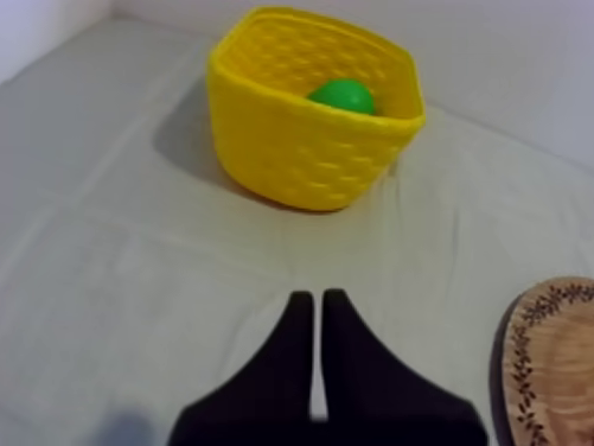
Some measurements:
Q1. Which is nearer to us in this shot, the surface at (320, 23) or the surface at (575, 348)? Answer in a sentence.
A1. It's the surface at (575, 348).

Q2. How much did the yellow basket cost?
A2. Can't tell from the photo.

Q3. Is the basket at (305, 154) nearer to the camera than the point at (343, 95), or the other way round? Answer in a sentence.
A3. The basket is closest.

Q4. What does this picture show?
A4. It shows a robot gripper over a pale surface with a yellow basket holding something green and a round wooden-looking item at the side.

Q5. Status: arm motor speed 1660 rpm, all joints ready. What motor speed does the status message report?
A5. The arm motor speed is 1660 rpm.

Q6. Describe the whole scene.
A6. A yellow basket with a smooth green object inside stands on a pale, cloth-like surface. A round, wood-coloured item with a dark leafy border is partly in view on the right. Two dark gripper fingers reach in from the bottom.

